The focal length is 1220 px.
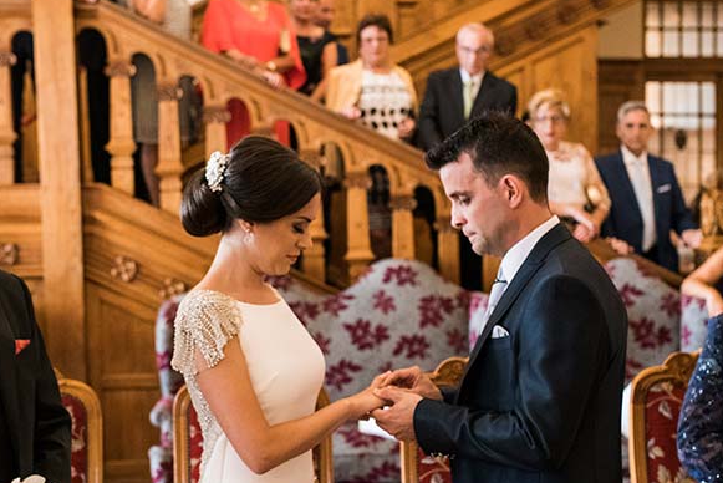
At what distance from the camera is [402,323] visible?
5.63m

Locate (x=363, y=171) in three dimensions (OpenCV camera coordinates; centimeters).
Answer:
(1, -34, 596)

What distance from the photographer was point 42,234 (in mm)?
5714

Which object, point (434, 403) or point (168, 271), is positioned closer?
point (434, 403)

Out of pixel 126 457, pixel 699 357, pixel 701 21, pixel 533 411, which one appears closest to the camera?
pixel 533 411

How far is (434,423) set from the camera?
89.4 inches

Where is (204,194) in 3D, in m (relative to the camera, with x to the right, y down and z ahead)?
(-0.31, -0.09, 2.40)

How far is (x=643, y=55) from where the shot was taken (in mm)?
12310

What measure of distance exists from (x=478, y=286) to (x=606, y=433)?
12.9ft

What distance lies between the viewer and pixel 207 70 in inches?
231

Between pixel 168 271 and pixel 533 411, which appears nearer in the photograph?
pixel 533 411

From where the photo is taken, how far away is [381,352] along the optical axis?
5634mm

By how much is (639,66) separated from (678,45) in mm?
651

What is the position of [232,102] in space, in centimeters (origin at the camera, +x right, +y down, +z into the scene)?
(-66, -70, 622)

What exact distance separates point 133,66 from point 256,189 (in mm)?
3681

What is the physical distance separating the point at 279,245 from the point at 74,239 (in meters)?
3.54

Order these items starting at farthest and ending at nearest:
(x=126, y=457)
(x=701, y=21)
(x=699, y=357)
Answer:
(x=701, y=21), (x=126, y=457), (x=699, y=357)

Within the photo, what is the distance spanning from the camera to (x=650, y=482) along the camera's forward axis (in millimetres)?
3171

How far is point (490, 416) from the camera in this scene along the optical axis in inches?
87.4

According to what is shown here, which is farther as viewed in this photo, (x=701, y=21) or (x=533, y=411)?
(x=701, y=21)

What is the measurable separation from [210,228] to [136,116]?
3.63 metres

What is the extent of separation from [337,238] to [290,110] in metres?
0.86

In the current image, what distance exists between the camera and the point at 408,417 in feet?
7.65
